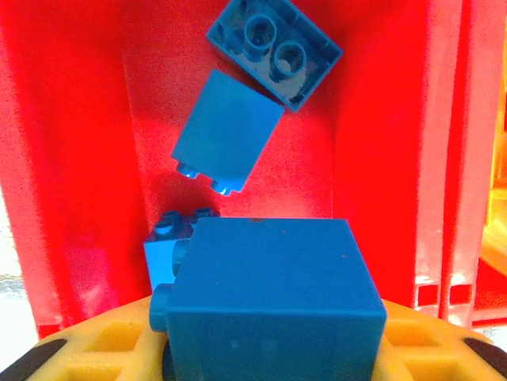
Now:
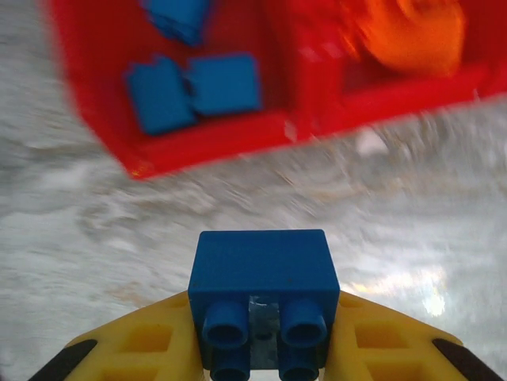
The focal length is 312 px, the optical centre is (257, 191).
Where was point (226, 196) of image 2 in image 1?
hidden
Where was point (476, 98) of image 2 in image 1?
out of view
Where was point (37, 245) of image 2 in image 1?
out of view
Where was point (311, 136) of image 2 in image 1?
hidden
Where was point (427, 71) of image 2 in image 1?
out of view
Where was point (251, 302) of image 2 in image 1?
moved
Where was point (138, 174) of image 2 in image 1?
hidden
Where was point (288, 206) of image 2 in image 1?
hidden
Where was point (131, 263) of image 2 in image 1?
out of view
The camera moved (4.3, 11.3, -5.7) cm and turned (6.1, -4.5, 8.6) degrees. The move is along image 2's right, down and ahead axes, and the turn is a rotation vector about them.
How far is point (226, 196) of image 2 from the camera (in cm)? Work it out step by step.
Same point in image 1: hidden, so can't triangulate
Depth by eye ≈ 23.2 cm
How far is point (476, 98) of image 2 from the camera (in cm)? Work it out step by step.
Same point in image 1: out of view, so can't triangulate
Depth by eye ≈ 19.3 cm
